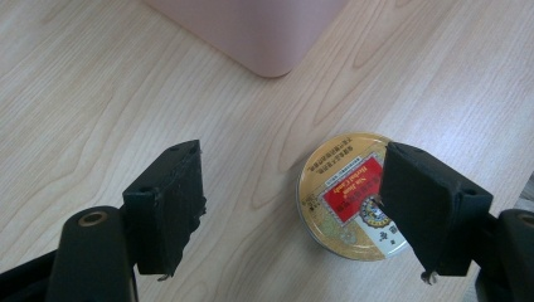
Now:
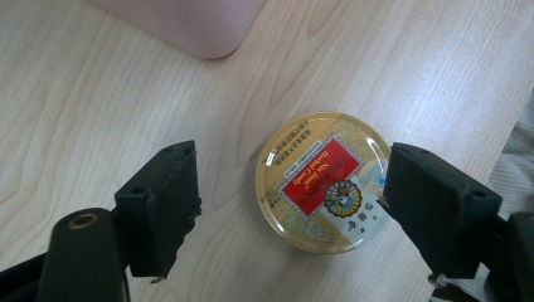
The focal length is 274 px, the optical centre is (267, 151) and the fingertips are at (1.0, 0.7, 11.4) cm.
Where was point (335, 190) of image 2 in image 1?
[370, 202]
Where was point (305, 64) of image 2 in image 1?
[348, 92]
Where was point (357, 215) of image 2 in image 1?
[388, 228]
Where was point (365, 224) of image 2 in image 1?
[396, 237]
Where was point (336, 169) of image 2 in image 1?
[373, 183]
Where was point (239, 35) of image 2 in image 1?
[297, 59]
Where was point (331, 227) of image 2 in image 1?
[364, 235]
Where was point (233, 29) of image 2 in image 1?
[293, 52]
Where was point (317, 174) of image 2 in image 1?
[355, 185]
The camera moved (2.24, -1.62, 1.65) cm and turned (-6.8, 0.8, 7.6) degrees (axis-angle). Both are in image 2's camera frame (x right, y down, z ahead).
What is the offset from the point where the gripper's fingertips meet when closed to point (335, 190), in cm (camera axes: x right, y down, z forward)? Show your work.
Same point in image 1: (370, 202)
Lens distortion: small
Without the rotation = (370, 202) rotated by (6.8, -0.8, -7.6) degrees = (368, 155)
Parallax in y = 155 - 190 = -35 px
Pixels from centre = 155 - 151 = 4 px
Depth = (focal length * move down - pixels from centre * move ahead) / parallax = (274 * (-1.62) - 4 * 1.65) / (-35) = (-443.88 - 6.6) / (-35) = -450.48 / (-35) = 12.9 cm
Right of the camera = (x - centre x) * depth / focal length = (335 - 267) * 12.9 / 274 = 3.2 cm
Down from the camera = (y - centre y) * depth / focal length = (190 - 151) * 12.9 / 274 = 1.8 cm
Offset = (right, down, depth) - fingertips = (3.2, 1.8, 12.9) - (1.0, 0.7, 11.4) = (2.2, 1.1, 1.5) cm
Is that point where the fingertips would close? maybe
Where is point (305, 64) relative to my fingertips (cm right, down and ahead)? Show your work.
Same point in image 1: (348, 92)
Lens distortion: small
Without the rotation = (348, 92) rotated by (6.8, -0.8, -7.6) degrees = (336, 47)
Parallax in x = 336 - 305 = 31 px
Pixels from centre = 336 - 267 = 69 px
Depth = (focal length * move right - pixels from centre * move ahead) / parallax = (274 * 2.24 - 69 * 1.65) / 31 = (613.76 - 113.85) / 31 = 499.91 / 31 = 16.1 cm
Right of the camera = (x - centre x) * depth / focal length = (305 - 267) * 16.1 / 274 = 2.2 cm
Down from the camera = (y - centre y) * depth / focal length = (64 - 151) * 16.1 / 274 = -5.1 cm
Offset = (right, down, depth) - fingertips = (2.2, -5.1, 16.1) - (1.0, 0.7, 11.4) = (1.2, -5.8, 4.7) cm
Is that point where the fingertips would close? no
